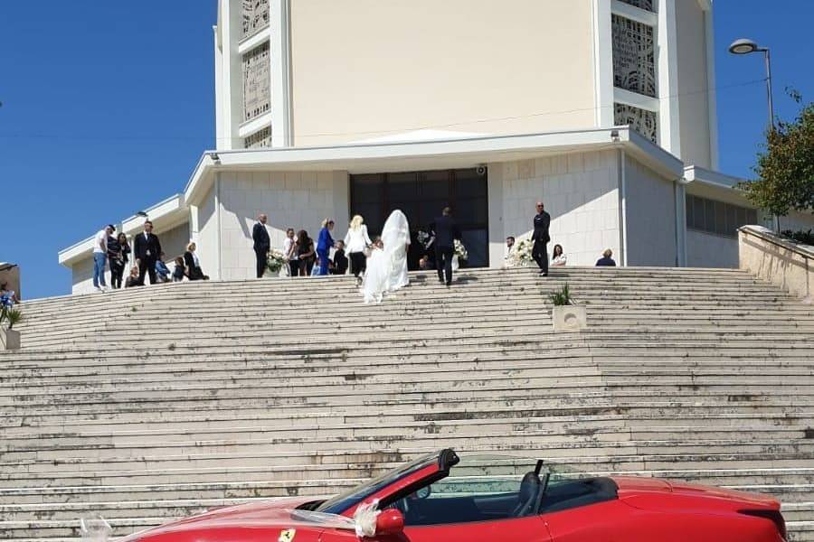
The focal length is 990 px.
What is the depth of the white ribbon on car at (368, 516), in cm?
472.3
